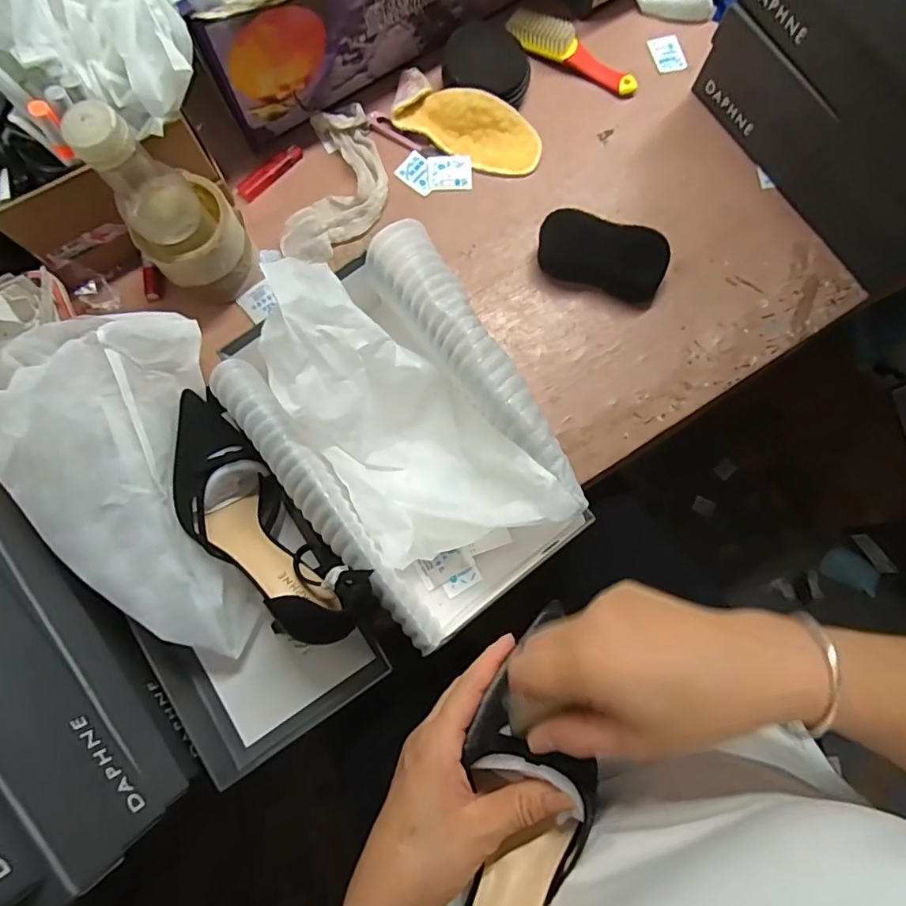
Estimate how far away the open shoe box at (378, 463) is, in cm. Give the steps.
Edge pixels: (269, 262), (509, 589)
Physical size across the view ≈ 33.8 cm
Size in the image = √((509 - 269)² + (589 - 262)²) = 406 px
Focal length ≈ 540 px
Distance = focal length × physical size / size in the image = 540 × 33.8 / 406 = 45.0 cm
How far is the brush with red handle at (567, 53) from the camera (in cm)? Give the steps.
Edge pixels: (507, 20), (638, 84)
Physical size across the view ≈ 16.1 cm
Size in the image = √((638 - 507)² + (84 - 20)²) = 146 px
Distance = focal length × physical size / size in the image = 540 × 16.1 / 146 = 59.5 cm
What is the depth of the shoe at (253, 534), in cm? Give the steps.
Edge pixels: (179, 403), (368, 618)
Physical size across the view ≈ 24.0 cm
Size in the image = √((368 - 179)² + (618 - 403)²) = 286 px
Distance = focal length × physical size / size in the image = 540 × 24.0 / 286 = 45.3 cm
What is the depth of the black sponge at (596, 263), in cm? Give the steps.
Edge pixels: (538, 234), (665, 276)
Physical size across the view ≈ 13.4 cm
Size in the image = √((665 - 538)² + (276 - 234)²) = 134 px
Distance = focal length × physical size / size in the image = 540 × 13.4 / 134 = 54.0 cm
